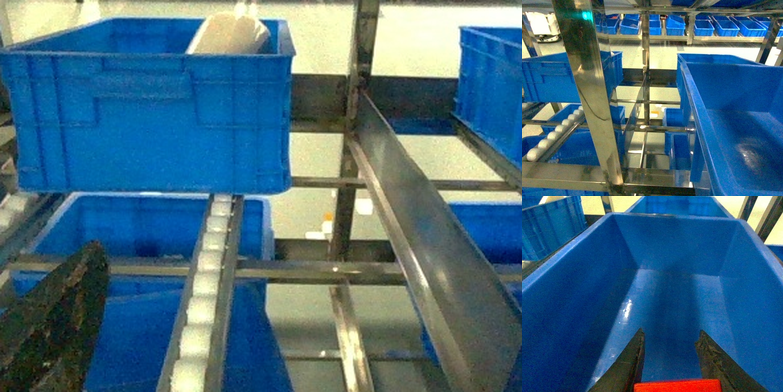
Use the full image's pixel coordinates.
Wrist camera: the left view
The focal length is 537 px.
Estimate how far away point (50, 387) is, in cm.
7.9
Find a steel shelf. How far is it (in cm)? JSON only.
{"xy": [365, 46], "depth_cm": 93.0}
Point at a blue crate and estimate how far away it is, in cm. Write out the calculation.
Location: (148, 102)
Endpoints: (10, 103), (290, 107)
Span in the image = √((290 − 10)² + (107 − 103)²) = 280 px
True span ≈ 30.2 cm
Depth = focal length × true span / span in the image = 537 × 30.2 / 280 = 57.9 cm
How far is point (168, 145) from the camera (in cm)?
59.1
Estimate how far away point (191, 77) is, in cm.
56.1
